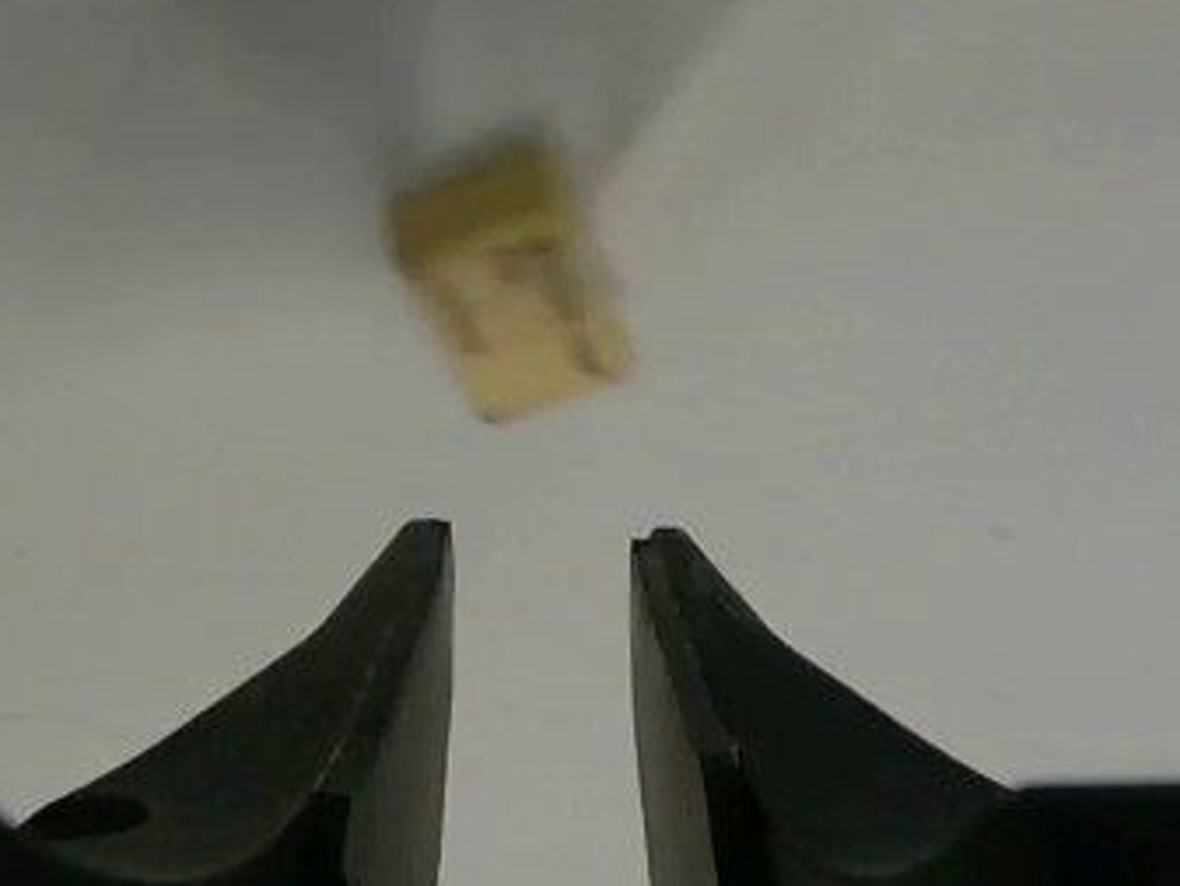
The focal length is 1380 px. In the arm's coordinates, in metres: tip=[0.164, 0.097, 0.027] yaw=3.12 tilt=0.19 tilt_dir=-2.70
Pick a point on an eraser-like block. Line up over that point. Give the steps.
Eraser-like block: at (512, 278)
Where the gripper would land: (490, 328)
Error right in the image ~ 0.003 m
Error up in the image ~ 0.007 m
Image right, in the arm's axes = (cos(yaw), sin(yaw)) = (cos(3.12), sin(3.12)) = (-1.000, 0.022)
Image up, in the arm's axes = (-sin(yaw), cos(yaw)) = (-0.022, -1.000)
Move = error right * image right + error up * image up = 0.003 * (-1.000, 0.022) + 0.007 * (-0.022, -1.000) = (-0.003, -0.007) m
New position = tip + move = (0.164, 0.097) + (-0.003, -0.007) = (0.161, 0.090) m
Distance to move = sqrt((-0.003)**2 + (-0.007)**2) = 0.008 m
Already lined up (within 0.02 m)? 0.008 < 0.02, so yes
